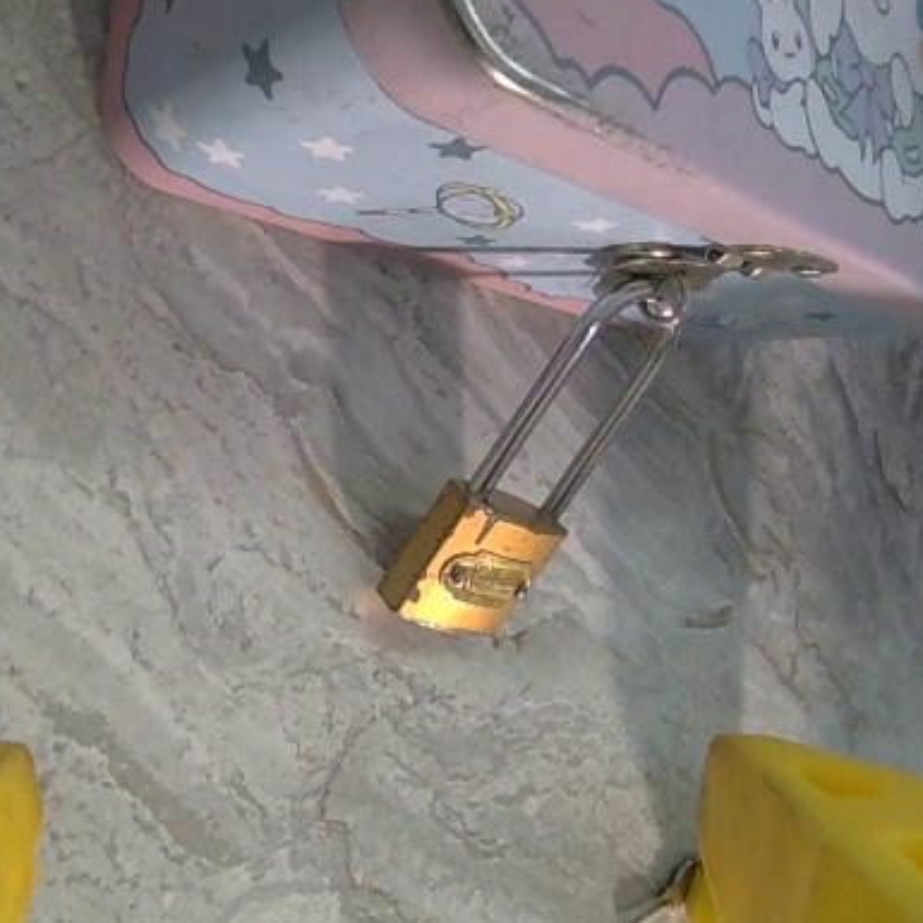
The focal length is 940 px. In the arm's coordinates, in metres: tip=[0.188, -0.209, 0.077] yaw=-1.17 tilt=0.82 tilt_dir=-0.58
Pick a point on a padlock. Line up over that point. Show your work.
Padlock: pixel (473, 564)
Where the gripper would land: (80, 664)
Gap right in the image ≈ 0.065 m
Gap up in the image ≈ 0.010 m
Image right, in the arm's axes = (cos(yaw), sin(yaw)) = (cos(-1.17), sin(-1.17)) = (0.390, -0.921)
Image up, in the arm's axes = (-sin(yaw), cos(yaw)) = (0.921, 0.390)
Move = gap right × image right + gap up × image up = 0.065 × (0.390, -0.921) + 0.010 × (0.921, 0.390) = (0.035, -0.056) m
New position = tip + move = (0.188, -0.209) + (0.035, -0.056) = (0.223, -0.265) m
Distance to move = √(0.035² + (-0.056)²) = 0.066 m
Already lined up (within 0.02 m)? 0.066 ≥ 0.02, so no
